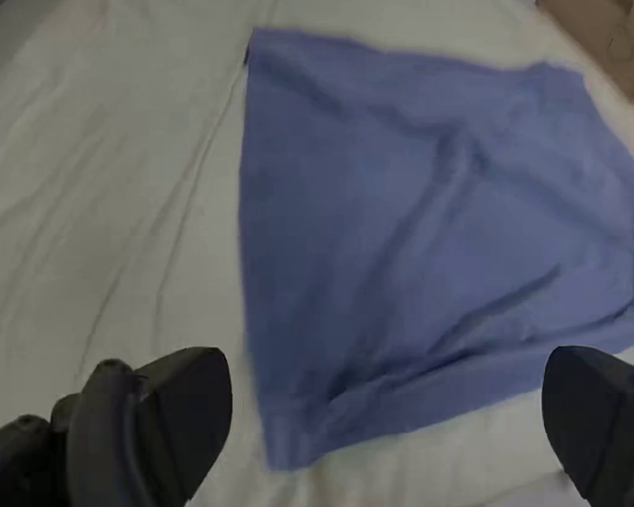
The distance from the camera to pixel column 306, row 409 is 22.1cm.
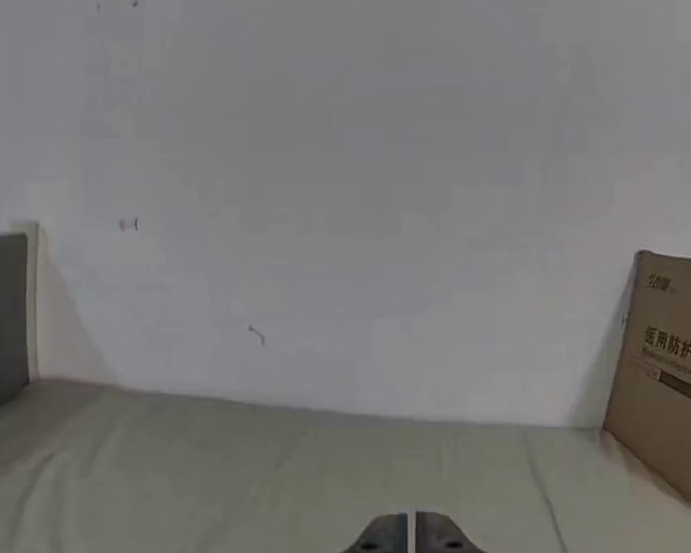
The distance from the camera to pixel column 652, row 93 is 102.8cm.
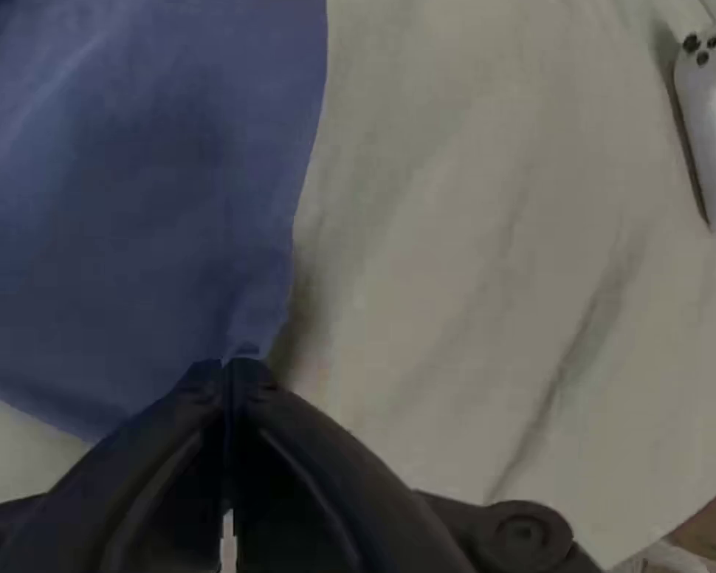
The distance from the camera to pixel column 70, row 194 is 11.0cm.
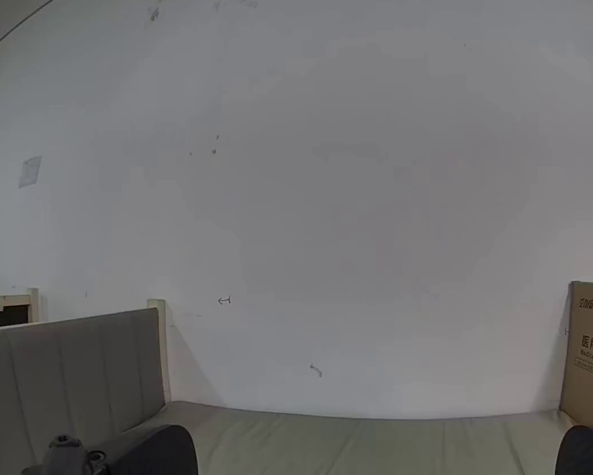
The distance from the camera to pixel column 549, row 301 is 87.0cm.
